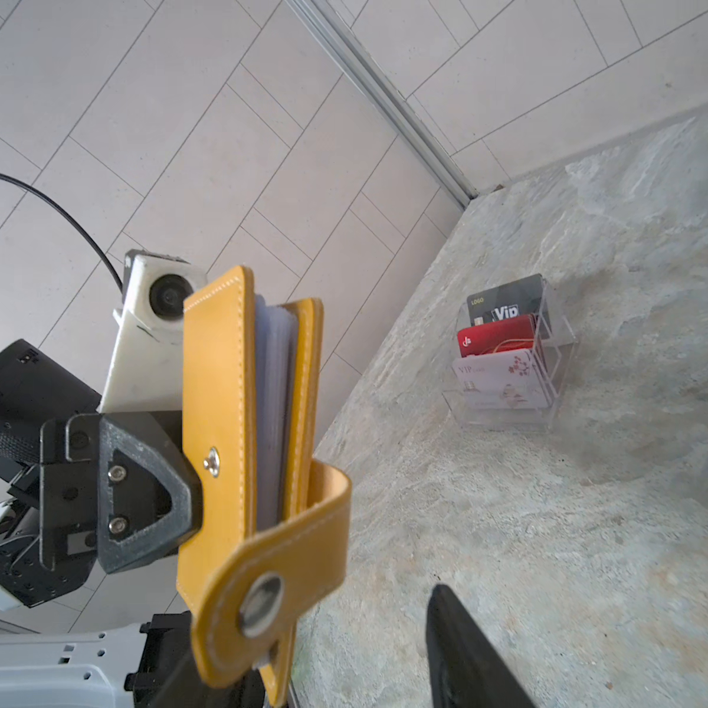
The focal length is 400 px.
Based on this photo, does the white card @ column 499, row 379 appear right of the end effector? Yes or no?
Yes
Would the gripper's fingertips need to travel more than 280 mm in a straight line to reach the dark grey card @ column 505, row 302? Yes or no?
Yes
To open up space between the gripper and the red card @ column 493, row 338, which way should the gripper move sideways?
Left
